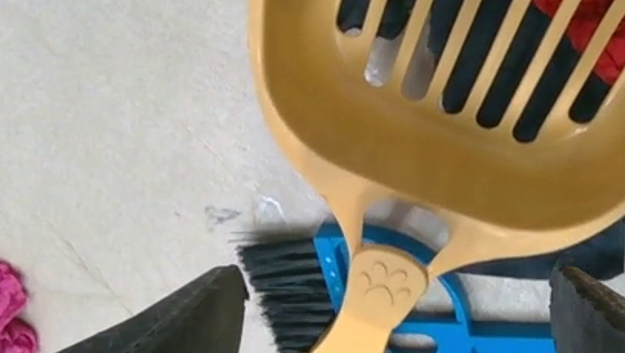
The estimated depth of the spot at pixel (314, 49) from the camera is 16.8 centimeters.
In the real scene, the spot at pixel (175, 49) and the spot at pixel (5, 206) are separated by 11.8 centimeters, point to point.
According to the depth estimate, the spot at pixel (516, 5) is 15.0 centimeters from the camera.
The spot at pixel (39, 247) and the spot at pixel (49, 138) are 6.0 centimeters apart.
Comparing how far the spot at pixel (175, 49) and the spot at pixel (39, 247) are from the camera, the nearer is the spot at pixel (175, 49).
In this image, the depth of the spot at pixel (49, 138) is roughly 25.8 centimeters.
